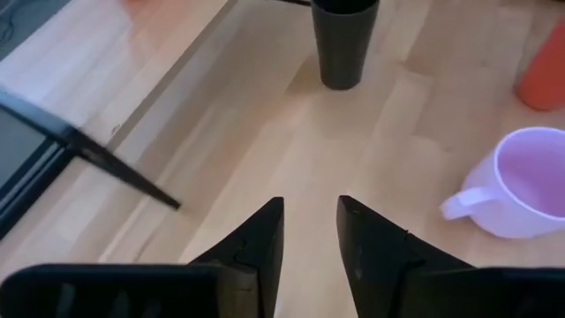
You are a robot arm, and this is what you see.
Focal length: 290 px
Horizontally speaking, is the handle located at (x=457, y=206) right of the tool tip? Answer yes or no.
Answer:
yes
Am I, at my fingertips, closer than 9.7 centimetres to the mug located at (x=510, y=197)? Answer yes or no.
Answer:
no
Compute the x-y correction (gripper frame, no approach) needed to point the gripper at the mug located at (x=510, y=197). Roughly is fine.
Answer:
The gripper should go 18 centimetres right and 5 centimetres down.
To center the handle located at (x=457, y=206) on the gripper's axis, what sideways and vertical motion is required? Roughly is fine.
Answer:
You'd move 15 centimetres right and 7 centimetres down.
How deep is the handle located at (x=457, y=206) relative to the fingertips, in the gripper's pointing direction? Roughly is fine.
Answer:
That'd be 14 centimetres.
